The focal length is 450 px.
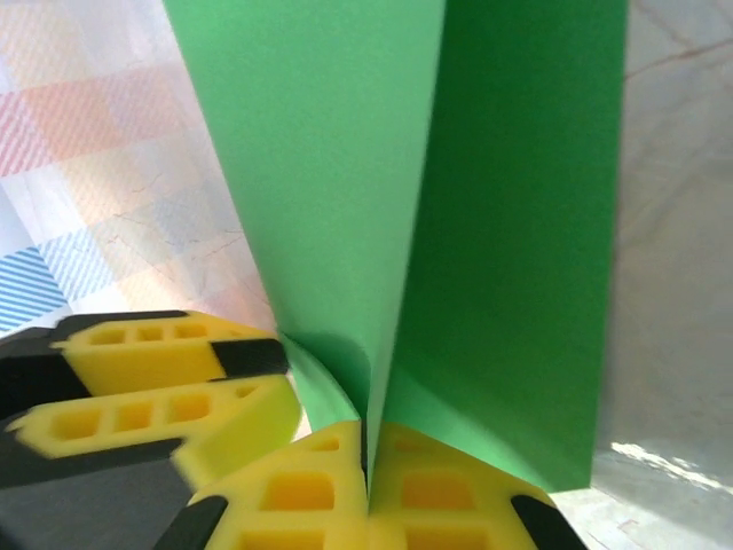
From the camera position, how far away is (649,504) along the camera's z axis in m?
0.076

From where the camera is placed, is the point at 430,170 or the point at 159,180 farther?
the point at 159,180

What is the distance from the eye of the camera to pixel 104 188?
0.711 feet

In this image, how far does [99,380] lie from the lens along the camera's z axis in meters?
0.131

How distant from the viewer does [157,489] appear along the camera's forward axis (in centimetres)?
9.4

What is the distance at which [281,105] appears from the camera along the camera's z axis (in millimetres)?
95

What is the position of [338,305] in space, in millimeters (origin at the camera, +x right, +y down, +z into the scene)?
(-6, 7, 112)

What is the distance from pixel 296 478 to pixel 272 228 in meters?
0.068

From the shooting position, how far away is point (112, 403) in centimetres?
10.7

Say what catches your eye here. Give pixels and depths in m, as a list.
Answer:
- paper (345, 172): 0.089 m

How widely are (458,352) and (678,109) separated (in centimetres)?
5.1

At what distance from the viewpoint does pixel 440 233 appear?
0.076 metres

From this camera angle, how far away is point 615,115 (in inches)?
2.09

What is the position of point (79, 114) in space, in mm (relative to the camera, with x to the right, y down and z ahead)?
(-123, -71, 194)

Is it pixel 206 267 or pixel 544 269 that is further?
pixel 206 267

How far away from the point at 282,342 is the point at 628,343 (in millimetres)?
105

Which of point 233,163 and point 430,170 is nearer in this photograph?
point 430,170
